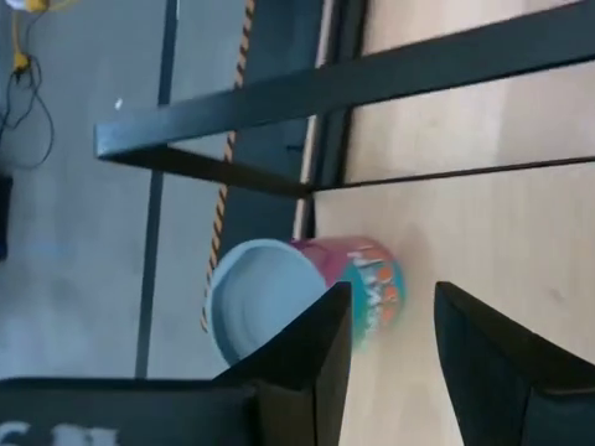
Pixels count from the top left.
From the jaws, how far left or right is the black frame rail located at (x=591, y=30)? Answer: Right 2.9 centimetres.
